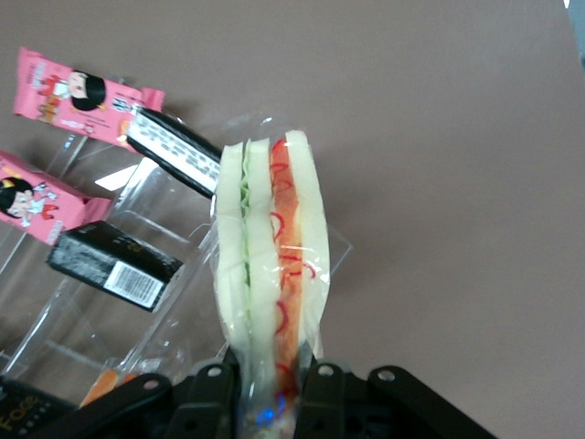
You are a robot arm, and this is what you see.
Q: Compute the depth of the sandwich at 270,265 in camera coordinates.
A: 5.5 inches
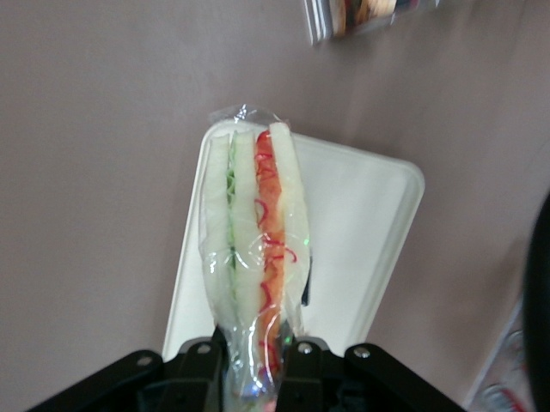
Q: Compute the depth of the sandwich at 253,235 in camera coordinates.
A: 5.7 inches
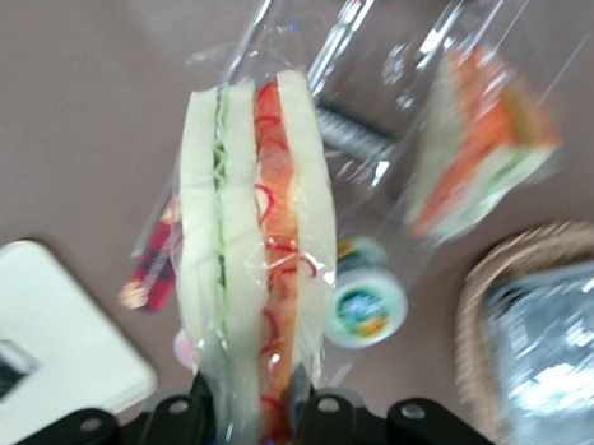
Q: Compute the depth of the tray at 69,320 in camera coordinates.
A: 25.0 inches
